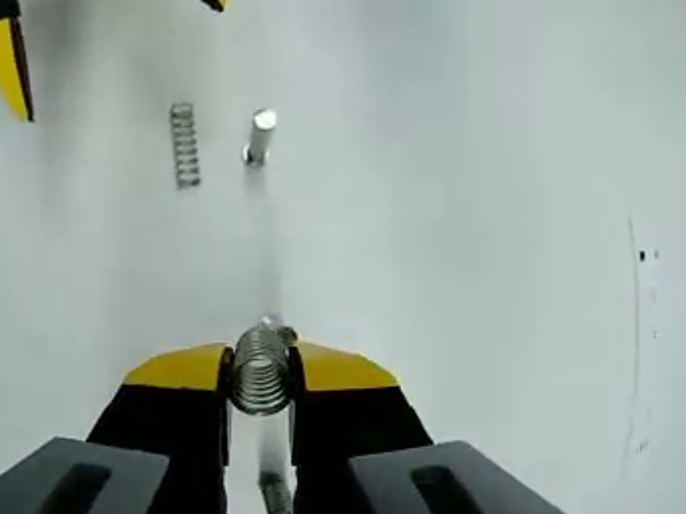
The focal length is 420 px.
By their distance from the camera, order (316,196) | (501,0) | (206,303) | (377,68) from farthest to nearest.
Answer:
(501,0)
(377,68)
(316,196)
(206,303)

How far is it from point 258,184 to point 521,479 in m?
0.309

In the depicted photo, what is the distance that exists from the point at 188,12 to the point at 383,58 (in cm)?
14.9

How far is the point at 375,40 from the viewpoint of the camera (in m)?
0.290

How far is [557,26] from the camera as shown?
362 millimetres

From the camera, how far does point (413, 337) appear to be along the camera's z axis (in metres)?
0.271

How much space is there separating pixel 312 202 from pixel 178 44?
14.3 centimetres

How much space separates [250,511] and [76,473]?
218 mm

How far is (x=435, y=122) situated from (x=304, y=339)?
6.95 inches

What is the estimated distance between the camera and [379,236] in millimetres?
271

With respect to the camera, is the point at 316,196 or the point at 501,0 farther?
the point at 501,0

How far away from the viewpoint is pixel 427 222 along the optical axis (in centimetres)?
28.3

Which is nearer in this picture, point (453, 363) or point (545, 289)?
point (453, 363)

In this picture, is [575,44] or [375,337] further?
[575,44]

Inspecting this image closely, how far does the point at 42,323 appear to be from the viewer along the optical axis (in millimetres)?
205

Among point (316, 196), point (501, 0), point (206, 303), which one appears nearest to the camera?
point (206, 303)

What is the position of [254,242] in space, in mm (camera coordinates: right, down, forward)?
(-52, -9, 247)

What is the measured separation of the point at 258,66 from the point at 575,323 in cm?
32.1

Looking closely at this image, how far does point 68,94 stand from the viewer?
0.220 m

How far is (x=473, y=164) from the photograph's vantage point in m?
0.300

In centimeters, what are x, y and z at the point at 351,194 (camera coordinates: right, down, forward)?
(0.6, -4.0, 26.9)

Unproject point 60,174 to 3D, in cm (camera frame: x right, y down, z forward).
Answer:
(-17.2, -4.5, 21.5)

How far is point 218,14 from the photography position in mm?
256
